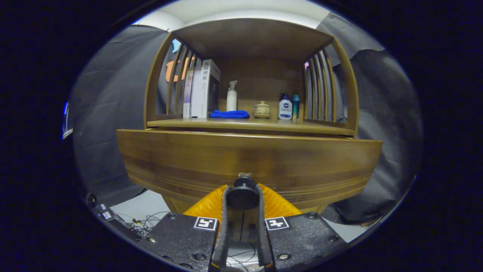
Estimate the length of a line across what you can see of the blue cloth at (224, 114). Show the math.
Actual span ≈ 13.9 cm
Edge pixels: (210, 114), (249, 114)
Apparent span = 249 - 210 = 39 px
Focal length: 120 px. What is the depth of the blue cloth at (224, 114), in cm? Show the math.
Depth = focal length × actual span / apparent span = 120 × 13.9 / 39 = 42.8 cm
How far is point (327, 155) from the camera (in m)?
0.134
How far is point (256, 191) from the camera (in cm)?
11.5
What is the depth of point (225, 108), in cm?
56.3
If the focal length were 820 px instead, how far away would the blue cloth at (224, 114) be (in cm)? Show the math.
Depth = focal length × actual span / apparent span = 820 × 13.9 / 39 = 292.3 cm
